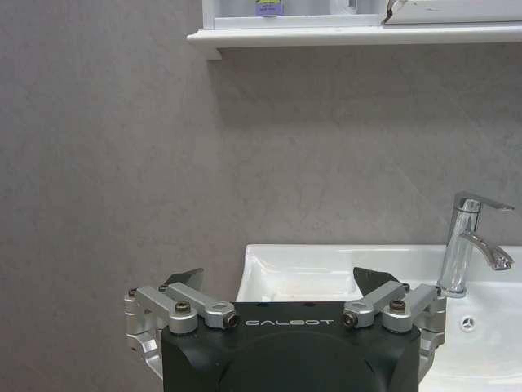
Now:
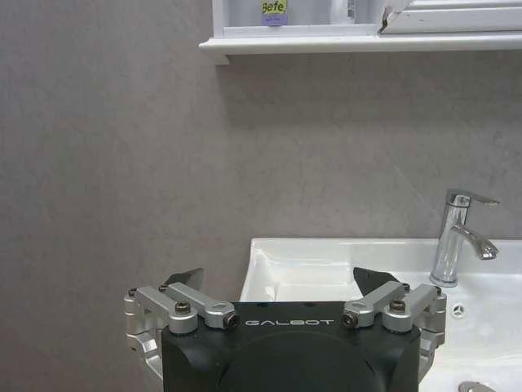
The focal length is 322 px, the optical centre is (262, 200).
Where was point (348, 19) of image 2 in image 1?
[349, 8]
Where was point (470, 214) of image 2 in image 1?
[480, 220]
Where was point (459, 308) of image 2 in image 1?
[469, 321]
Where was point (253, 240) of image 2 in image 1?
[248, 247]
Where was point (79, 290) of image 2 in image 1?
[65, 298]
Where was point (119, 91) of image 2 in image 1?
[104, 88]
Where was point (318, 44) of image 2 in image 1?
[316, 36]
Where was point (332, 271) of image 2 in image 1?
[331, 280]
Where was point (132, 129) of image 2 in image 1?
[119, 129]
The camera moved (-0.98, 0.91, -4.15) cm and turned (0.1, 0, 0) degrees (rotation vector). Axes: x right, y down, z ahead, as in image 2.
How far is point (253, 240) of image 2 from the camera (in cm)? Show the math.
Same point in image 1: (248, 247)
Lens distortion: small
With the camera's turn undone = (248, 247) rotated by (-0.1, 0, 0) degrees = (248, 248)
Shift in y = 248 - 240 = 8 px, too small to triangulate
Depth ≈ 69.6 cm
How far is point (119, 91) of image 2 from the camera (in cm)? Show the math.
Same point in image 1: (104, 88)
Lens distortion: small
With the camera's turn undone = (104, 88) rotated by (-0.1, 0, 0) degrees = (104, 89)
Shift in x = 104 - 119 = -15 px
Pixels from centre = 104 - 262 = -158 px
Depth = (focal length * move right - pixels from centre * move ahead) / shift = (322 * (-0.98) - (-158) * (-4.15)) / (-15) = (-315.56 - 655.7) / (-15) = -971.26 / (-15) = 64.8 cm
